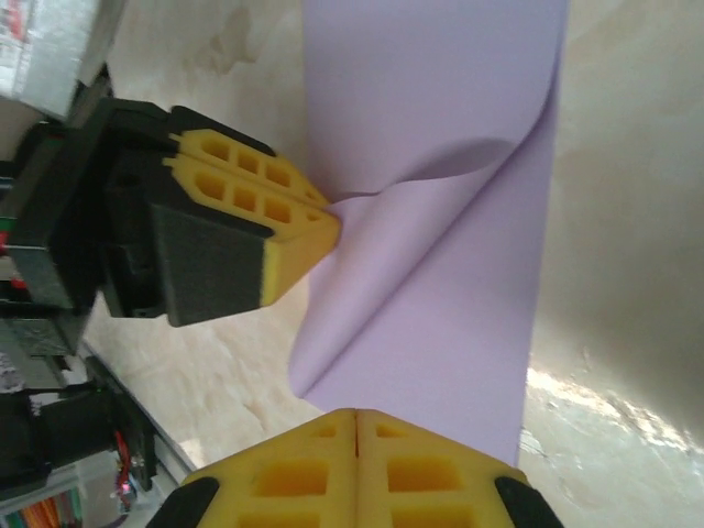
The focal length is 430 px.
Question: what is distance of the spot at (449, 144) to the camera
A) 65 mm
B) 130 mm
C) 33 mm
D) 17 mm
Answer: B

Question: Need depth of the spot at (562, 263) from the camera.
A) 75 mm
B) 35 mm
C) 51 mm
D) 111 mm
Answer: D

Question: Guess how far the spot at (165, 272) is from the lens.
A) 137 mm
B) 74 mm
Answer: A

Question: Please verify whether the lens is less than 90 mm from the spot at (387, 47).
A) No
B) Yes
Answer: A

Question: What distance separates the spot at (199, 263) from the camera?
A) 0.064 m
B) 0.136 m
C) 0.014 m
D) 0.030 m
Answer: B

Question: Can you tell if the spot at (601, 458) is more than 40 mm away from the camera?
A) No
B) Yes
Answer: B

